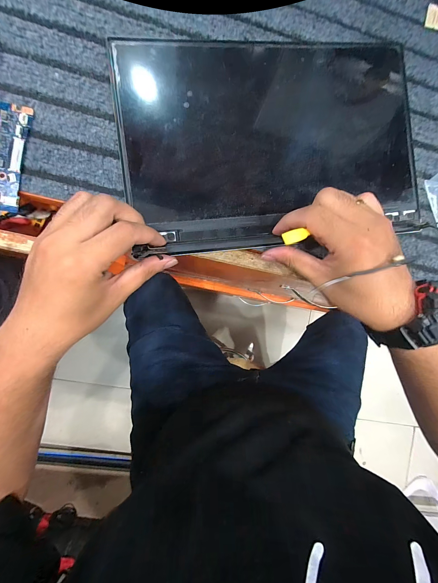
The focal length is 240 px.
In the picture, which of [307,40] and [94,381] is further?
[94,381]

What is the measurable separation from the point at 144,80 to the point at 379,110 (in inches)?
9.94

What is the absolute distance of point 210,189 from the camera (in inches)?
9.62

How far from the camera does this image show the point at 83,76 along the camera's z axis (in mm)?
235

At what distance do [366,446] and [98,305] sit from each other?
52.34 inches

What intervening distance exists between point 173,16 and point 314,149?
0.647ft

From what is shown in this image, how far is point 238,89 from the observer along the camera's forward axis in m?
0.249

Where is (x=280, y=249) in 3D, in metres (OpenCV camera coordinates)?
(0.061, -0.041, 0.236)

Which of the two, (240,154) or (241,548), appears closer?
(241,548)

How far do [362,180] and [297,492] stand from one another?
326mm

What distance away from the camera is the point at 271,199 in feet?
0.824

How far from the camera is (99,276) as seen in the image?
176mm

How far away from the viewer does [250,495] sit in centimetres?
22.7

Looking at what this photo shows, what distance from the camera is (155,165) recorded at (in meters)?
0.237

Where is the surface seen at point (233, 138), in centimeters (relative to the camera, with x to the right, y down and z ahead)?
(1.5, -15.8, 24.7)

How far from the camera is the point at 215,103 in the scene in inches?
9.66

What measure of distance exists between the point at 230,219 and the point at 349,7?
0.284 meters

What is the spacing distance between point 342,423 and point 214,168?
1.696ft

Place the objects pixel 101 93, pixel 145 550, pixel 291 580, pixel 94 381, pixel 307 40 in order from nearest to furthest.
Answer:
pixel 291 580 < pixel 145 550 < pixel 101 93 < pixel 307 40 < pixel 94 381

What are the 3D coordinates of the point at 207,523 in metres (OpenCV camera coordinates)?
(-0.010, 0.202, 0.206)

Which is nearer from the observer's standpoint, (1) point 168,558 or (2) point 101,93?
(1) point 168,558

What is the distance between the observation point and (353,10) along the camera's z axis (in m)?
0.273

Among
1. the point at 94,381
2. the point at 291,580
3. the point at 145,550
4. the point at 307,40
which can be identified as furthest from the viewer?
the point at 94,381
